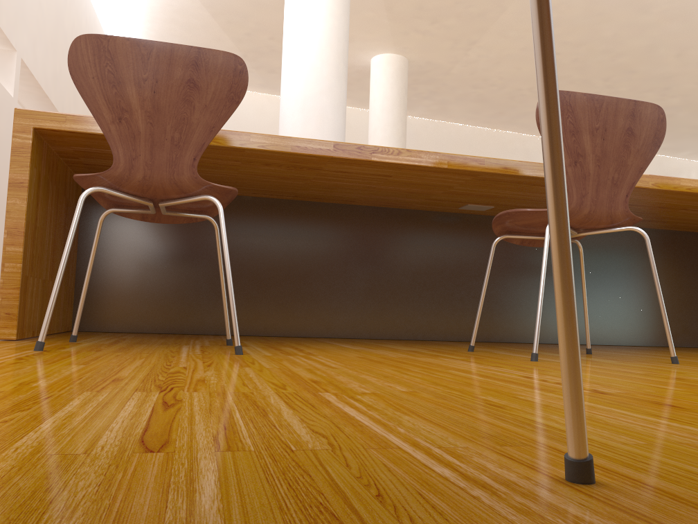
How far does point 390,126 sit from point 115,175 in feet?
18.4

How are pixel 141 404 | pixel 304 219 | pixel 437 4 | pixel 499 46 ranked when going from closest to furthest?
pixel 141 404 → pixel 304 219 → pixel 437 4 → pixel 499 46

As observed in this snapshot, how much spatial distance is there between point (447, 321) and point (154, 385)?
1987 mm

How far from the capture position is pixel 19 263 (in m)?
1.59

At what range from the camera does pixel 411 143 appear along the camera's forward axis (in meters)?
8.65

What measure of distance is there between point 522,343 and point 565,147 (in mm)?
1311

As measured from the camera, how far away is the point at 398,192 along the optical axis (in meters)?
2.29

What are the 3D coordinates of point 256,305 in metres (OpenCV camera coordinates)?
(-0.37, 0.17, 2.45)

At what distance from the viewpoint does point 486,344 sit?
8.13 feet

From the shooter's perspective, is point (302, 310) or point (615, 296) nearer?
point (302, 310)

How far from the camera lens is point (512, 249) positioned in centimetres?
274

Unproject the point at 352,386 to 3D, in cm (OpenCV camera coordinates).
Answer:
(1, 17, 83)

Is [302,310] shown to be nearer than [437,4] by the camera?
Yes

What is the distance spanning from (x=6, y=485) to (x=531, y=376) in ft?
3.02

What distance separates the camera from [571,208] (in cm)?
160

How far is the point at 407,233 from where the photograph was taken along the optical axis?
2624mm

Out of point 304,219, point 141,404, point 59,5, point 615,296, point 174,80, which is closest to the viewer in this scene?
point 141,404

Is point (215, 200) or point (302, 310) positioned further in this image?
point (302, 310)

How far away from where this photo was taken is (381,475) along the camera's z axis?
0.37 m

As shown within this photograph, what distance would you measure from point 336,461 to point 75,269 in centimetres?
215

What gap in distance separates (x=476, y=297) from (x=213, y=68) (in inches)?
65.0

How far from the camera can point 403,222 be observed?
8.61 feet

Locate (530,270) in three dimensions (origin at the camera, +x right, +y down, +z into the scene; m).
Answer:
(0.81, 0.04, 2.75)
